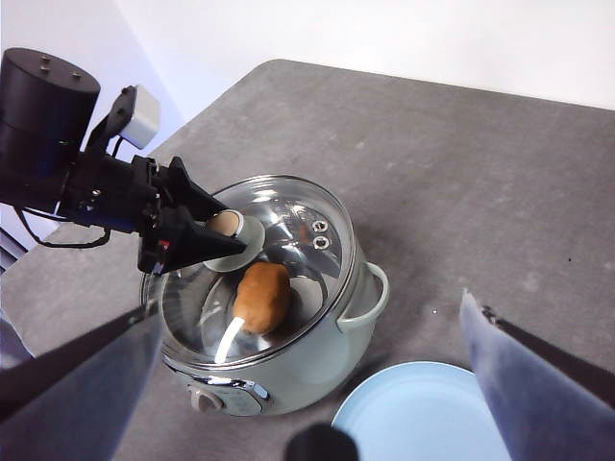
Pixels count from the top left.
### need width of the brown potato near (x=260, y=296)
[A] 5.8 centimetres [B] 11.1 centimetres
[A] 5.8 centimetres

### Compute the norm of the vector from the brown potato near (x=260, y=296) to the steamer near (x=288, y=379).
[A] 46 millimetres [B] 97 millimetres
[B] 97 millimetres

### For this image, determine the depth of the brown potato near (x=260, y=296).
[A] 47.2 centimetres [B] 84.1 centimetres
[A] 47.2 centimetres

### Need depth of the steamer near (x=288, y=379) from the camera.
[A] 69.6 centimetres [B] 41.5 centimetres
[B] 41.5 centimetres

